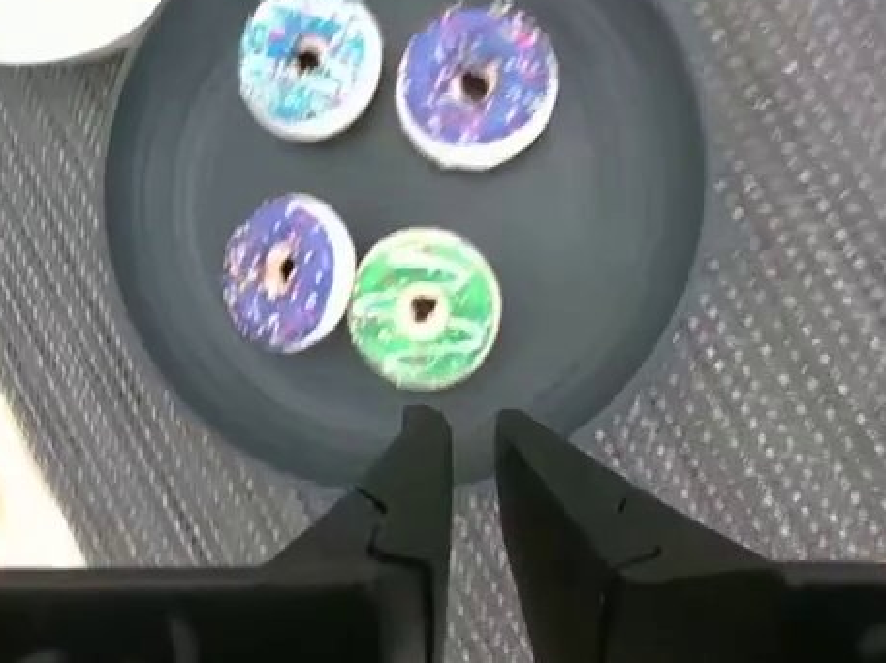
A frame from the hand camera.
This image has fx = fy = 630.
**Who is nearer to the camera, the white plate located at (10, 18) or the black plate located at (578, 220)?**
the black plate

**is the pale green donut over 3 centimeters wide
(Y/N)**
Y

